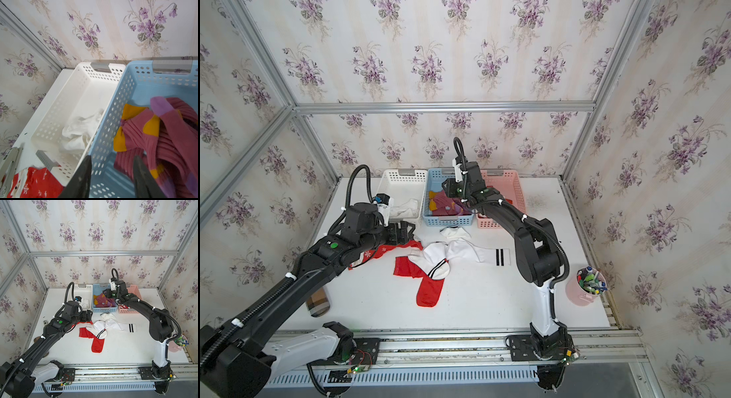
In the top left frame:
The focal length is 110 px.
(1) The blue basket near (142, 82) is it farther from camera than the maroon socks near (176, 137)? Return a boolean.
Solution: True
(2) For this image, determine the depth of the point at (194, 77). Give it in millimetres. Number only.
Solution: 227
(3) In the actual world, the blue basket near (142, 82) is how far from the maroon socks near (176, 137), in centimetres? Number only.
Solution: 18.8
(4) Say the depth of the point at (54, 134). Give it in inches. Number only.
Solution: 16.0
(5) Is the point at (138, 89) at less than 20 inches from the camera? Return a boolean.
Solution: True
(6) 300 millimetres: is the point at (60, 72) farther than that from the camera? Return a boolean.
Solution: True
